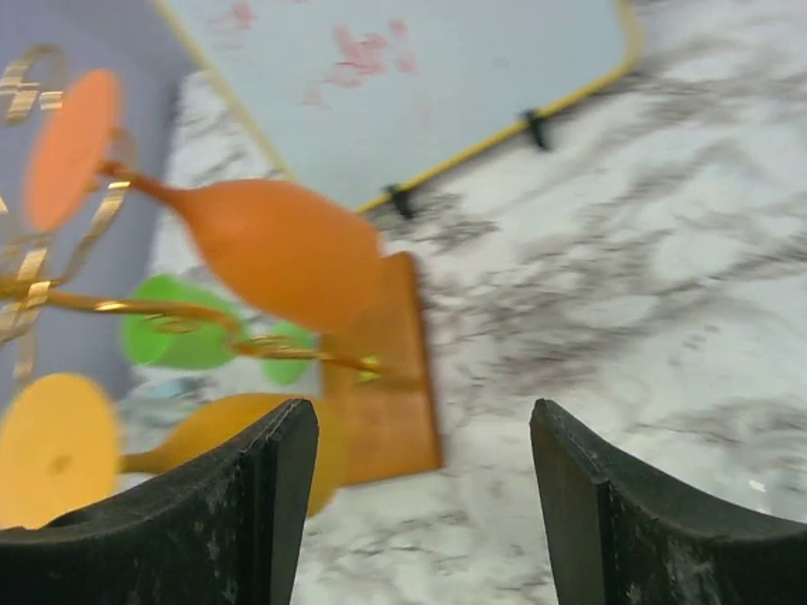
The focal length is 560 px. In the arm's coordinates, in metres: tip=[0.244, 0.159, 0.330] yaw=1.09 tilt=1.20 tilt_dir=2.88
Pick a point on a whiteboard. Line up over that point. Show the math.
Whiteboard: at (368, 95)
Where the gripper would land: (641, 466)
Error right in the image ≈ -0.187 m
Error up in the image ≈ 0.334 m
Image right, in the arm's axes = (cos(yaw), sin(yaw)) = (cos(1.09), sin(1.09)) = (0.462, 0.887)
Image up, in the arm's axes = (-sin(yaw), cos(yaw)) = (-0.887, 0.462)
Move = error right × image right + error up × image up = -0.187 × (0.462, 0.887) + 0.334 × (-0.887, 0.462) = (-0.383, -0.012) m
New position = tip + move = (0.244, 0.159) + (-0.383, -0.012) = (-0.139, 0.147) m
Length of the move = √((-0.383)² + (-0.012)²) = 0.383 m
Lined up before moving (within 0.02 m)? 0.383 ≥ 0.02, so no
